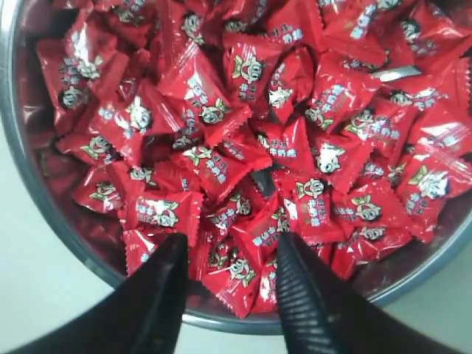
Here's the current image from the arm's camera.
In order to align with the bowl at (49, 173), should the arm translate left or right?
left
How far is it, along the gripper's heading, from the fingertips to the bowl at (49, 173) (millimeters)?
77 mm or so.
